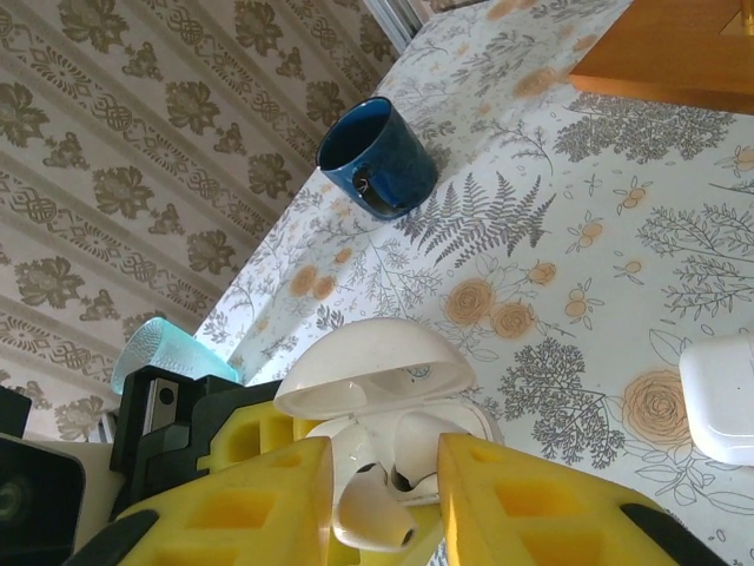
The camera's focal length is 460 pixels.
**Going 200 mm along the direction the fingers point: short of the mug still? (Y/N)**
Y

